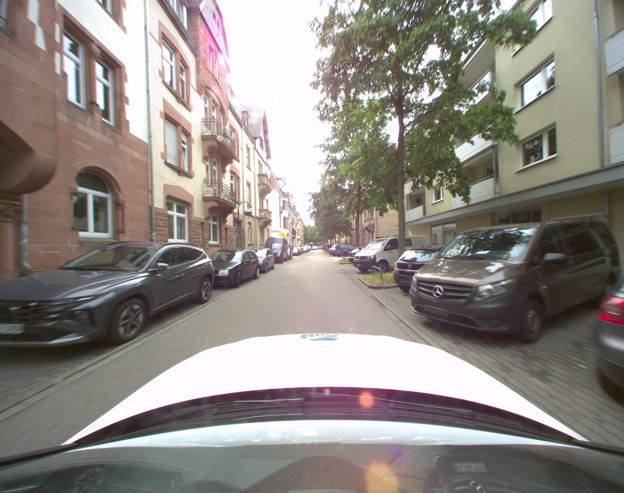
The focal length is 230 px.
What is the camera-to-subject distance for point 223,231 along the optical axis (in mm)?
16160

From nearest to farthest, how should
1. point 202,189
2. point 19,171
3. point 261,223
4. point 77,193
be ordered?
point 19,171
point 77,193
point 202,189
point 261,223

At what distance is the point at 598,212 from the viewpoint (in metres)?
8.14

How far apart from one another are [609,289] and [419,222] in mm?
17827

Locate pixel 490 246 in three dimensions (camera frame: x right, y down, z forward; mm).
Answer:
(4075, 34, 5454)

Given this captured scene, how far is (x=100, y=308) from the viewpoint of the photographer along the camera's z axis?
3.46 meters

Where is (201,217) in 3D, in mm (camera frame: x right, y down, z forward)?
(-6520, -1552, 13252)

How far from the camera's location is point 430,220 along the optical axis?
17.1 meters

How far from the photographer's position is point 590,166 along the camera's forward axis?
823 centimetres

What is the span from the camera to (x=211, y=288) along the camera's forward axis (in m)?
6.97

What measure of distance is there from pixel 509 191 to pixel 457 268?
432 inches

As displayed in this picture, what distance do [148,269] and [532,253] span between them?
22.4 ft

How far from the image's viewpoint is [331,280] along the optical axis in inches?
423

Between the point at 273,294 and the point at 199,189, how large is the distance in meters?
9.03

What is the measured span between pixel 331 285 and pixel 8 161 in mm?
8711

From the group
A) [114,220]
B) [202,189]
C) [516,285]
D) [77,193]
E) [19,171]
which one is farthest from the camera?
[202,189]

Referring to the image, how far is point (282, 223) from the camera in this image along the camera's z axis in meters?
43.3

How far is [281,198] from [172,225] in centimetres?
3319

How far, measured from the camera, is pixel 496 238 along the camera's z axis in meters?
6.28

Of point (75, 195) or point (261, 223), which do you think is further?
point (261, 223)

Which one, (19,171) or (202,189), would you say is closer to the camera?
(19,171)

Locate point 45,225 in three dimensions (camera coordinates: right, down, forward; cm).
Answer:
(-656, -46, 565)

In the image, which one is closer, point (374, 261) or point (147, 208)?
point (147, 208)
